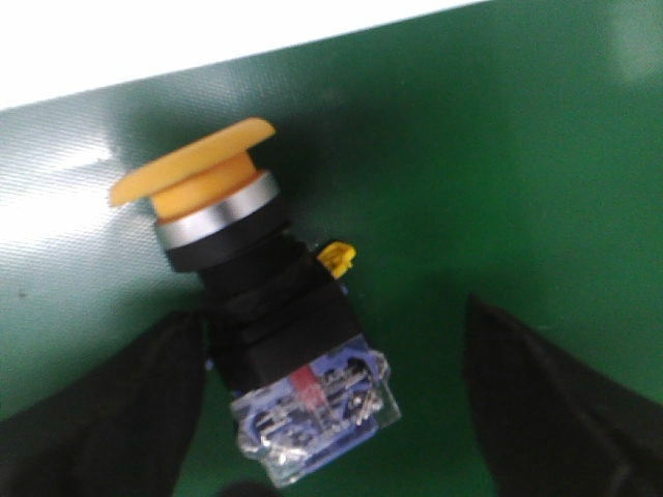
The point at <346, 466> is how far from the camera? I need it in centimetres. Roughly is fine. Reply in plain English.
Answer: Roughly 15 centimetres.
the point at <435, 159> further than 24 centimetres from cam
Answer: no
Checking: how far is the point at <570, 341> from my camera right now? I need it in centimetres. Roughly is fine. Reply in plain English.
Answer: Around 15 centimetres.
What's nearer the camera in this picture, the point at <647, 381> or the point at <257, 254>? Reply in plain English.
Answer: It's the point at <257, 254>.
